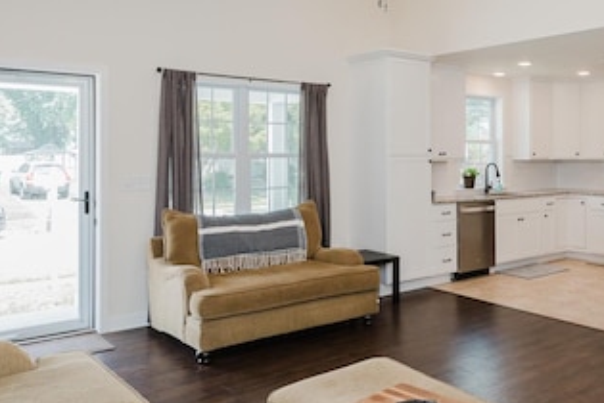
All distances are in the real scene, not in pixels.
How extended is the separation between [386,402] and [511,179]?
20.0ft

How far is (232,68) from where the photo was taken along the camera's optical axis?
19.6ft

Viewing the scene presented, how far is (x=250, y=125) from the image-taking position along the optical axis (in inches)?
243

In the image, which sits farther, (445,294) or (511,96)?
(511,96)

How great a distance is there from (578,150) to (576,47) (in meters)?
2.87

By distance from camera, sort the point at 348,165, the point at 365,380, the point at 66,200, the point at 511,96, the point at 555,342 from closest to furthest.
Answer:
the point at 365,380 < the point at 555,342 < the point at 66,200 < the point at 348,165 < the point at 511,96

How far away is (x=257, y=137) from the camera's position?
621 centimetres

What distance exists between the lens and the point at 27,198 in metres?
5.43

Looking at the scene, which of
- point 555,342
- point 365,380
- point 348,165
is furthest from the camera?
point 348,165

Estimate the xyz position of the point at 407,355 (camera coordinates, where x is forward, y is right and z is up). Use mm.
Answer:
(4563, 776, -1116)

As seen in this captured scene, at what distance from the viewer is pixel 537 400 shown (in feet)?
11.8

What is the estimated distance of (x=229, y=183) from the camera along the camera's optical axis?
608 cm

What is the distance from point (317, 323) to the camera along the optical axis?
5.15m

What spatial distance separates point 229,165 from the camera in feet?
19.9

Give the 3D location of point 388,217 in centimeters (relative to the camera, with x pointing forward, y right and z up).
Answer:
(631, 88, -16)

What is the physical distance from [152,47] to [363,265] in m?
2.62

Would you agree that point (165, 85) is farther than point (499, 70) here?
No

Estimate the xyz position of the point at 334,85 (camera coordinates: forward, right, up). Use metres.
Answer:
(6.59, 0.35, 1.23)

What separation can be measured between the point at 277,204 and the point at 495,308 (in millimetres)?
2359

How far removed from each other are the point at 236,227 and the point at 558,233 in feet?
14.6

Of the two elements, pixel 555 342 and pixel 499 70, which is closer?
pixel 555 342

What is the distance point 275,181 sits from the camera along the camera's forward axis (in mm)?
6368

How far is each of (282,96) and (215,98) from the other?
27.3 inches
